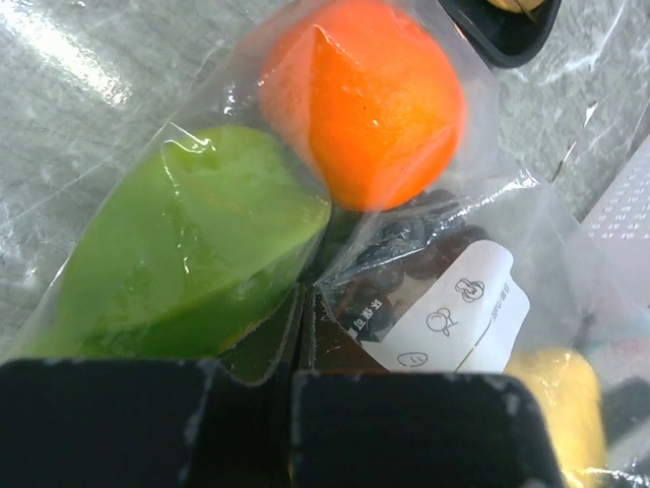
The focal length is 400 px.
**Question:** Which of the green fruit seen at column 190, row 254 or the orange seen at column 362, row 92 could be slid right, as the camera sees it, without getting any closer to the other?
**Answer:** the orange

**Question:** If the image were flipped vertically, which would be further left, the green fruit seen at column 190, row 254 or the orange seen at column 362, row 92?
**Answer:** the green fruit

